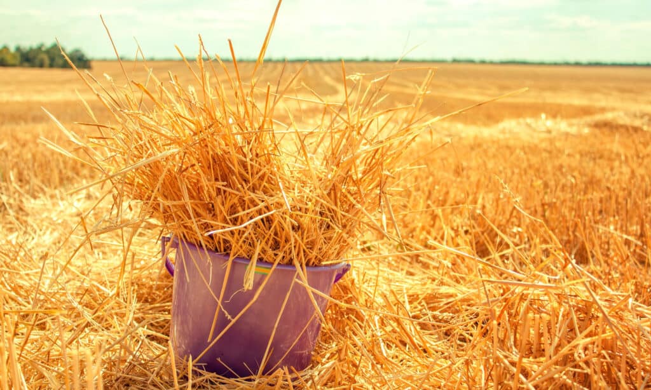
**Question:** Tell me the distance from the camera to the bucket side grip at (164, 253). Answer in a sentence.
**Answer:** In this image, the depth of the bucket side grip at (164, 253) is roughly 1265 millimeters.

**Question:** Tell me the distance between the bucket rim at (257, 263) and the bucket side grip at (164, 253). Answer in a sentence.
**Answer:** A string stretched from the bucket rim at (257, 263) to the bucket side grip at (164, 253) would measure 196 millimeters.

**Question:** Would you say the bucket rim at (257, 263) or the spot at (153, 321) is farther from the camera? Answer in a sentence.
**Answer:** Comparing how far the bucket rim at (257, 263) and the spot at (153, 321) are from the camera, the farther is the spot at (153, 321).

**Question:** Guess how far the spot at (301, 214) is from the lens. Answer in a sentence.
**Answer:** The camera is separated from the spot at (301, 214) by 1180 millimeters.

**Question:** Tell me how far into the scene the purple plastic bucket at (243, 312) sits, measured from the camera. Answer in a sentence.
**Answer:** The image puts the purple plastic bucket at (243, 312) at a depth of 1180 millimeters.

**Question:** What depth would a depth sensor at the camera report for the spot at (218, 126)? Answer in a sentence.
**Answer:** The spot at (218, 126) has a depth from the camera of 1188 millimeters.

